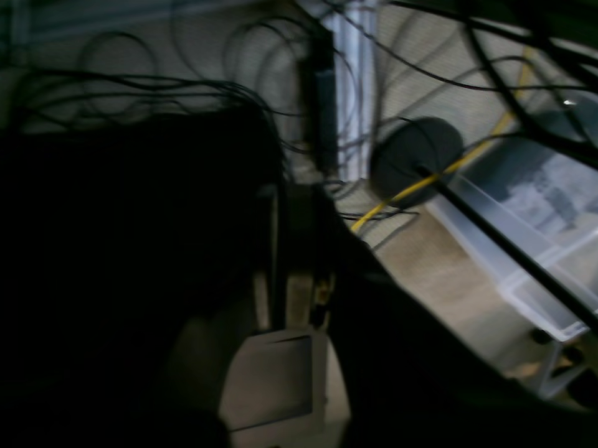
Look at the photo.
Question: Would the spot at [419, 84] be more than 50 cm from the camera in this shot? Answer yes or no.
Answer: yes

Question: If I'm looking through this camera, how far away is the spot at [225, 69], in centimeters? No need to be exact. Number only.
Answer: 58

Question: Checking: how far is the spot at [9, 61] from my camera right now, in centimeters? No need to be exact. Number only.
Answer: 51

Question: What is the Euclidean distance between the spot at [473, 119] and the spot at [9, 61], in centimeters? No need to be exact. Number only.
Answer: 87

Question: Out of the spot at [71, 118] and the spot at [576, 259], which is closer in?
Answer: spot at [71, 118]

